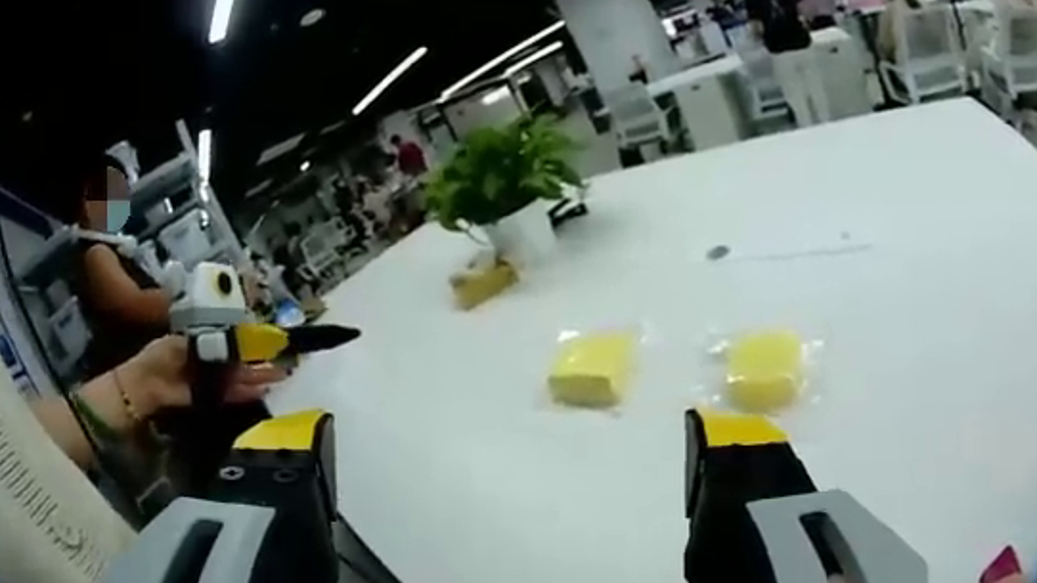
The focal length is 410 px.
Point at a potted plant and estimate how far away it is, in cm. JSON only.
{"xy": [490, 188], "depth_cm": 76.6}
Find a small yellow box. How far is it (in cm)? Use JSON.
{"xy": [592, 369], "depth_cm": 42.6}
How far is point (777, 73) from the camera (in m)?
2.13
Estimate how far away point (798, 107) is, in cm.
214.3
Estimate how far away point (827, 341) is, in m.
0.31
